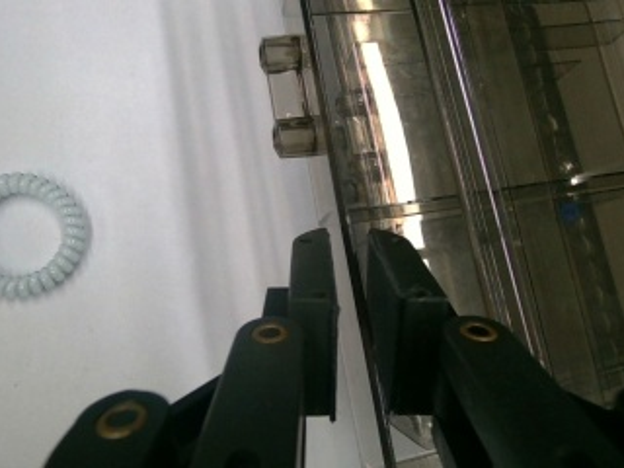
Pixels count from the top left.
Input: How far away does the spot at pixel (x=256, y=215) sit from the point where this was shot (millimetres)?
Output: approximately 200 millimetres
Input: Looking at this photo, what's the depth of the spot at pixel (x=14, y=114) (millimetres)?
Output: approximately 191 millimetres
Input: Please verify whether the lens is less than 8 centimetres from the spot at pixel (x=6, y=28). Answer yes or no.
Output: no
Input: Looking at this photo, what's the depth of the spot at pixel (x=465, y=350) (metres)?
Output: approximately 0.066 metres
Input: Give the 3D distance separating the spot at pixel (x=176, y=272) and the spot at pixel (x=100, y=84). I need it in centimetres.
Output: approximately 9.6 centimetres
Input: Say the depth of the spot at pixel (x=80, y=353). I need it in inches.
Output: approximately 7.1 inches
